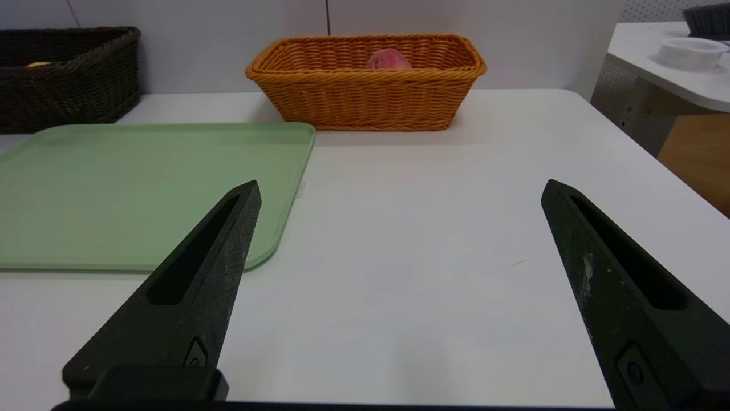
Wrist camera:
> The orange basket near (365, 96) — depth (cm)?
~44.8cm.
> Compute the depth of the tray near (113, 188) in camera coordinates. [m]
~0.395m.
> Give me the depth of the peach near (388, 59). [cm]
~49.8cm.
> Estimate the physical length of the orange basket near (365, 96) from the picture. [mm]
~260mm.
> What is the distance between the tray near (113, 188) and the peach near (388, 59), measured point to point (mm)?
~365mm.
